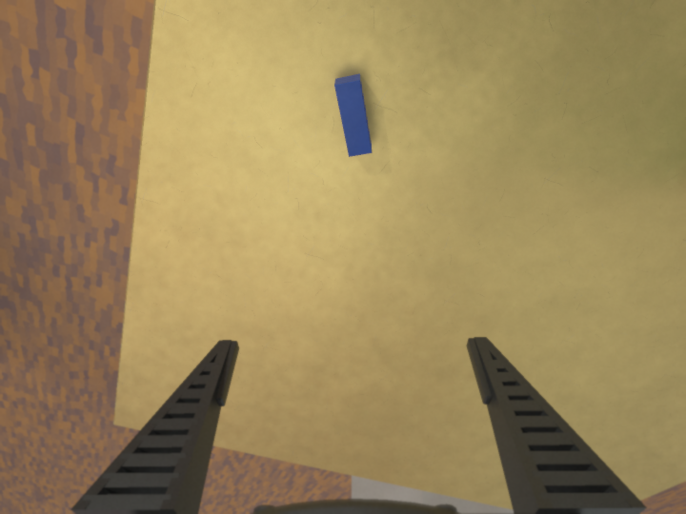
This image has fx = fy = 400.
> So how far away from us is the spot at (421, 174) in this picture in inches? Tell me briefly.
The spot at (421, 174) sits about 14.4 in away.
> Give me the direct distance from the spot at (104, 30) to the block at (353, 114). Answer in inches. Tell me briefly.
Roughly 42.4 in.
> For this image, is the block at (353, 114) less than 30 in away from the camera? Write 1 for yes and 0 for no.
1
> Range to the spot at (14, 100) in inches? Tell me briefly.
It's about 46.0 in away.
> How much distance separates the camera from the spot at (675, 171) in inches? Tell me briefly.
Somewhere near 14.0 in.
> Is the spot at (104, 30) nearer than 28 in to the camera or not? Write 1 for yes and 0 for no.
0
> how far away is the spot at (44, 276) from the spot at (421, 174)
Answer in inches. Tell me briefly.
Roughly 70.3 in.
